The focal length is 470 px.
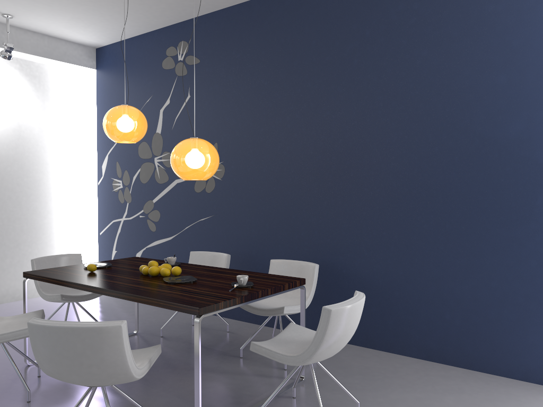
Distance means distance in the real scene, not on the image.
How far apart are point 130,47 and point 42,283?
3.38 m

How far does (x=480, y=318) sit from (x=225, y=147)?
3113mm

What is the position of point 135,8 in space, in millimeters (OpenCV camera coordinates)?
(-1529, -2190, 5285)

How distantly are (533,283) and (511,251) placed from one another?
268 millimetres

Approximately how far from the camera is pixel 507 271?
11.8 feet

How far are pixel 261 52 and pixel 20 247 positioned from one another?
161 inches

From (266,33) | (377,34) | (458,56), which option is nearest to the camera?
(458,56)

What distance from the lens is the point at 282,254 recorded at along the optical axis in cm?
487

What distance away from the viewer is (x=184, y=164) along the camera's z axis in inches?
130

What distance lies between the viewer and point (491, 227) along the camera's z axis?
3673 millimetres

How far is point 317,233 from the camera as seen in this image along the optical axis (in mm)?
4613

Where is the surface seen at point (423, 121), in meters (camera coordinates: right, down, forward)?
(1.29, -0.70, 3.97)

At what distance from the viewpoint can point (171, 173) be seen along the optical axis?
586cm

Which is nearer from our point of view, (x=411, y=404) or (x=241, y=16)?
(x=411, y=404)

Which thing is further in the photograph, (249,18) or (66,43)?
(66,43)

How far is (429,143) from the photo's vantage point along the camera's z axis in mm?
3944

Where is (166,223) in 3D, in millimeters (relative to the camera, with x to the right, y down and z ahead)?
(-1329, 258, 5938)

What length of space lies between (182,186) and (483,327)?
3632 mm

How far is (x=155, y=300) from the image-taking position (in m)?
2.89

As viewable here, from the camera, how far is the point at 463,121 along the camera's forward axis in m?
3.78

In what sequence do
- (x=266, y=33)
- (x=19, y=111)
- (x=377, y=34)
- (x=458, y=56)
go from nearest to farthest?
(x=458, y=56) → (x=377, y=34) → (x=266, y=33) → (x=19, y=111)

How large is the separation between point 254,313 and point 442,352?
5.24ft

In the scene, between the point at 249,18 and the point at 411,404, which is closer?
the point at 411,404
